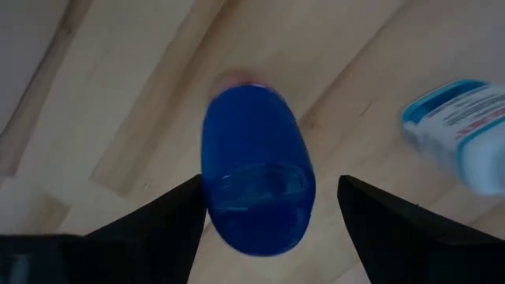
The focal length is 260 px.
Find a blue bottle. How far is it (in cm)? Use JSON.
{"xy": [258, 180], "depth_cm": 8.8}
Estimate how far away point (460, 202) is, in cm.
21.7
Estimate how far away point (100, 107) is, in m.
0.161
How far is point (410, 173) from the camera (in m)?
0.200
